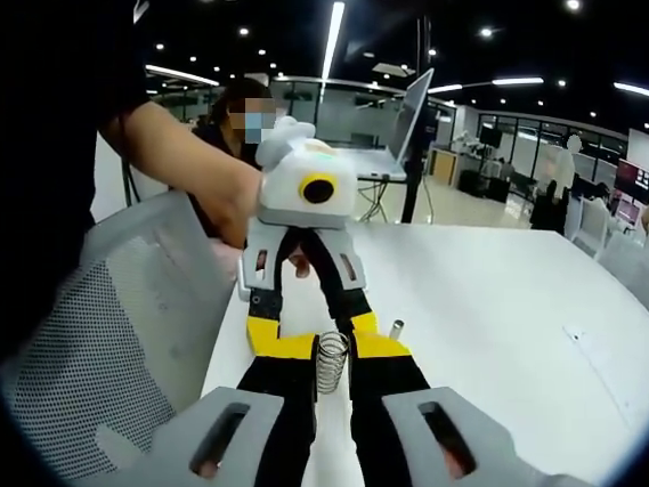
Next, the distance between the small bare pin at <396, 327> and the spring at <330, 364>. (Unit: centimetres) 14.2
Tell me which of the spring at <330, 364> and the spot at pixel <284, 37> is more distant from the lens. spot at pixel <284, 37>
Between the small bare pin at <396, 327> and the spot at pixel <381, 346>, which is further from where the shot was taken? small bare pin at <396, 327>
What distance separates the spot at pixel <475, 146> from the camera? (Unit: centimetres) 423.2
